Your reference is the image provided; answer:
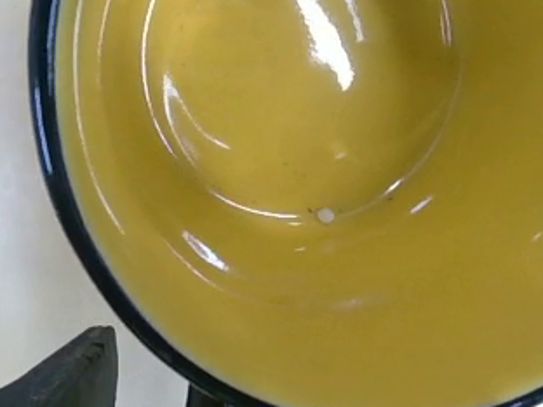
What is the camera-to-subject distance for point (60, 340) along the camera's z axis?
165mm

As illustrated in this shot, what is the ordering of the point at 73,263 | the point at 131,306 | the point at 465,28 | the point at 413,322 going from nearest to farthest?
1. the point at 131,306
2. the point at 413,322
3. the point at 465,28
4. the point at 73,263

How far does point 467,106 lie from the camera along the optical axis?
0.124 m

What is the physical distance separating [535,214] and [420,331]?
0.081 ft

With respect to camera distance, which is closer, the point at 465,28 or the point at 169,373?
the point at 465,28

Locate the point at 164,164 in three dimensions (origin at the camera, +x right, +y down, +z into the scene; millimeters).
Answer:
(-21, -8, 136)

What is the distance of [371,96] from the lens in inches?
5.36

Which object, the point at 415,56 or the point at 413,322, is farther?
the point at 415,56

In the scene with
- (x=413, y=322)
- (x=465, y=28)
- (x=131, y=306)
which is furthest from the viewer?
(x=465, y=28)

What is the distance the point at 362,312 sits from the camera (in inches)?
4.06

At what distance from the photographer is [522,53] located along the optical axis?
4.44 inches

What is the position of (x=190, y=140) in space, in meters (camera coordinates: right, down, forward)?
(-0.017, -0.013, 0.139)

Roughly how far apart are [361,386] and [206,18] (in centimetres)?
8.1

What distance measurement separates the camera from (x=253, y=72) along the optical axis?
139 millimetres

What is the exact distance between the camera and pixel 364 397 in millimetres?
86

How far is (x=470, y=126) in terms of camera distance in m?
0.122

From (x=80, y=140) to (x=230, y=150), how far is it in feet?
0.210

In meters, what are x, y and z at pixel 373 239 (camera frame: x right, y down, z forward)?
(0.018, 0.007, 0.122)

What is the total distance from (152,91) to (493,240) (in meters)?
0.071

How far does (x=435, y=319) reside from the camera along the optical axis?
0.097 meters

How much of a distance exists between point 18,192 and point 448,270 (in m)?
0.100

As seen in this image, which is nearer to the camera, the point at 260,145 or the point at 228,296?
the point at 228,296

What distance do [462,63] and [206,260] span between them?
5.8 cm
